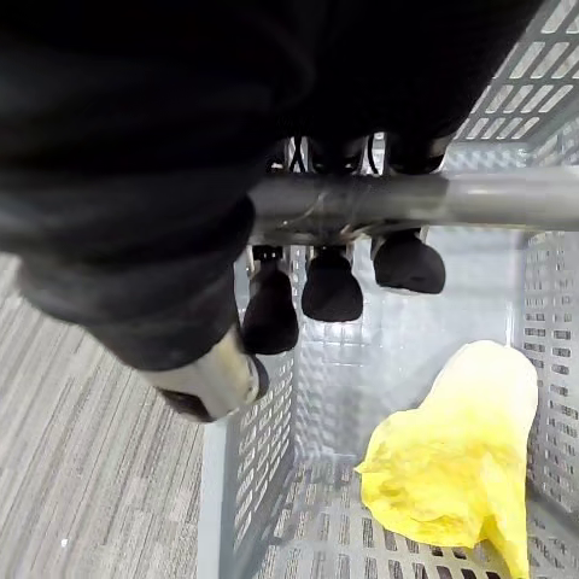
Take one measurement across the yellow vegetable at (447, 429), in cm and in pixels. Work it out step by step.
Real size ≈ 14.0 cm
Edges: (442, 545), (451, 357)
Apparent size = √((451 - 442)² + (545 - 357)²) = 188 px
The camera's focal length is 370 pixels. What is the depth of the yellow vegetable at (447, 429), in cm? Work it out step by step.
Distance = focal length · real size / apparent size = 370 · 14.0 / 188 = 27.6 cm
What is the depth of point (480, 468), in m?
0.264
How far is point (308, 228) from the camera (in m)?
0.113
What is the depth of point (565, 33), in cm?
20.5
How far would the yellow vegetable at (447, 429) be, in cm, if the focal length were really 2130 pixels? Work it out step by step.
Distance = focal length · real size / apparent size = 2130 · 14.0 / 188 = 158.6 cm
